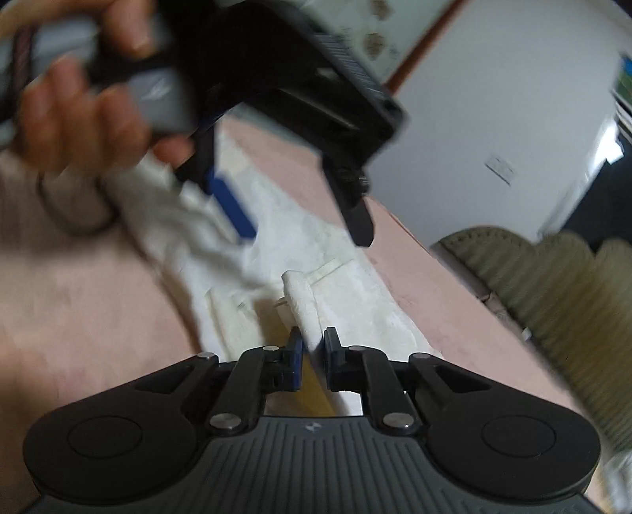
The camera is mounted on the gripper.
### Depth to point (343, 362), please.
101 millimetres.

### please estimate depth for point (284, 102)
116 millimetres.

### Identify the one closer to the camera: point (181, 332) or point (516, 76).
Point (181, 332).

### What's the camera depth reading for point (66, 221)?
144 millimetres.

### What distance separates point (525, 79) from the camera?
1164 millimetres.

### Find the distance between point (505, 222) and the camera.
1354 millimetres.

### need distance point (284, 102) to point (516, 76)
1972 millimetres.

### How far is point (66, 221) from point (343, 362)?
196 millimetres.

